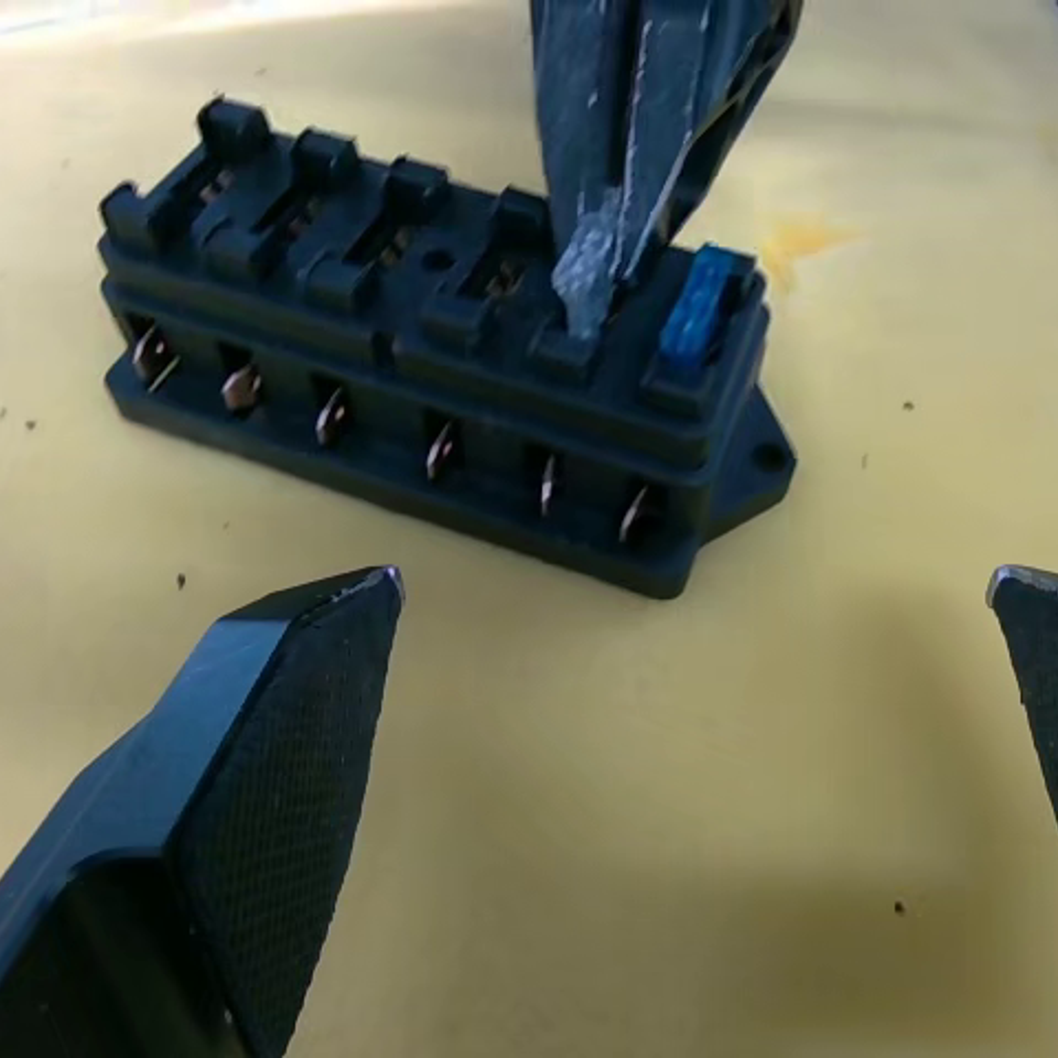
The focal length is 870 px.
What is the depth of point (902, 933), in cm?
9.9
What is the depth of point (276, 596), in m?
0.09
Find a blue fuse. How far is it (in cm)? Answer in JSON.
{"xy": [688, 336], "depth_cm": 10.8}
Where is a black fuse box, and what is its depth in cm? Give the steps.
Position in the image: (340, 318)
Edge pixels: (99, 245), (791, 454)
Apparent span = √((791 - 99)² + (454 - 245)²) = 723 px
Actual span ≈ 10.6 cm
Distance from the camera = focal length · actual span / apparent span = 870 · 10.6 / 723 = 12.8 cm
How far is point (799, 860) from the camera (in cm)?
10.5
